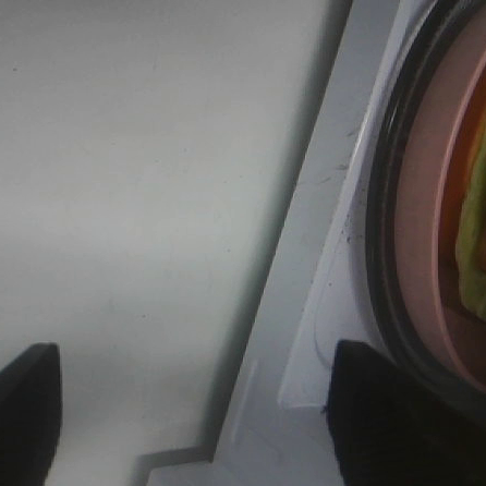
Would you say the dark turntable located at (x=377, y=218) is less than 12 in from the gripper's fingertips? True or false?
True

